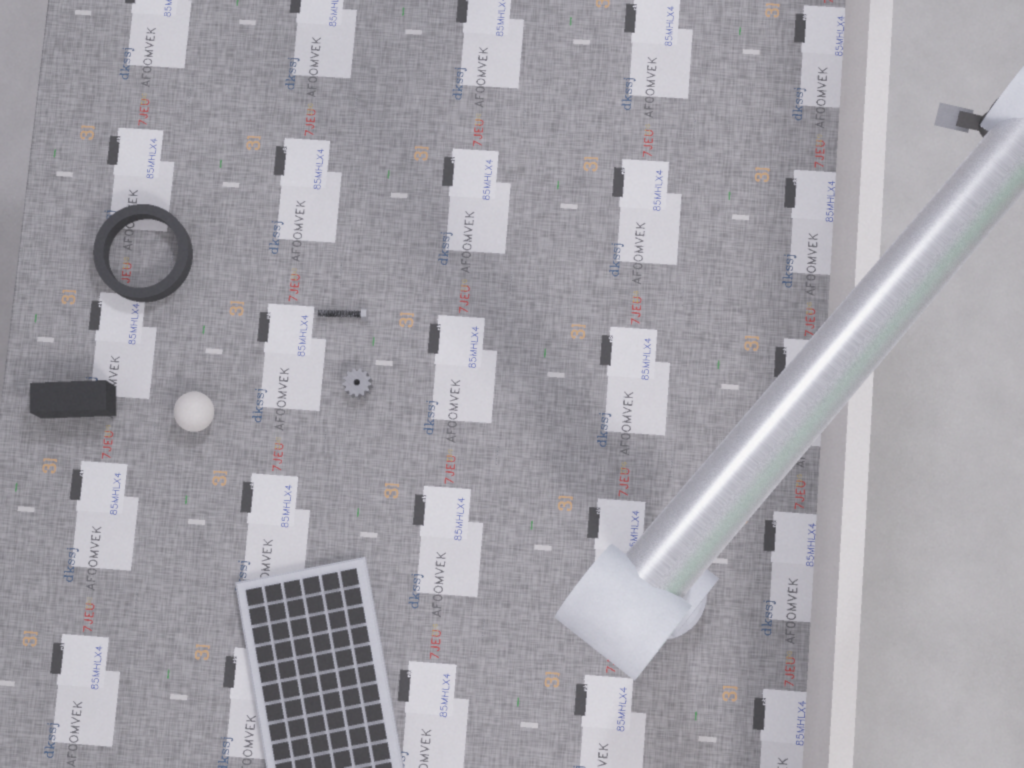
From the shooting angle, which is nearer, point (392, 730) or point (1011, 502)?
point (392, 730)

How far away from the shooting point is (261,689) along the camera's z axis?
206.1cm

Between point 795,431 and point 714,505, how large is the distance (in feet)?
0.27

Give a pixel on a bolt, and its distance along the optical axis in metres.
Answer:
[345,313], 2.121 metres

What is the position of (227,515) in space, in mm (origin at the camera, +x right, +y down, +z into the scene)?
(-283, 131, 2104)

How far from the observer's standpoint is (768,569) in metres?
2.07

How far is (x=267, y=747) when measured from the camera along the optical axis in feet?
6.73

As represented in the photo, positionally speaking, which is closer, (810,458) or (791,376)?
(791,376)

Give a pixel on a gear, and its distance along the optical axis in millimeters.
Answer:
(361, 387), 2098 millimeters

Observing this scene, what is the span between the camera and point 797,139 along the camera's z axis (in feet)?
7.00

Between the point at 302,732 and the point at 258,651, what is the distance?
0.09 meters

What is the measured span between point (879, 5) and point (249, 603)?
2.705 feet

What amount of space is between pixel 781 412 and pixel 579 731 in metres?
0.63

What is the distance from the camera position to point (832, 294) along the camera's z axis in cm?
206.6

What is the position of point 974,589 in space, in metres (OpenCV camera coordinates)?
(0.582, 0.259, 2.666)

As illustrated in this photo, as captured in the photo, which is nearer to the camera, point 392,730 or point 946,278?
point 946,278

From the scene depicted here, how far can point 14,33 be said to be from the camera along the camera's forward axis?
285.1 cm

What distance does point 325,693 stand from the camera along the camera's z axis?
205.7 cm

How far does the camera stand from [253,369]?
2.13 meters
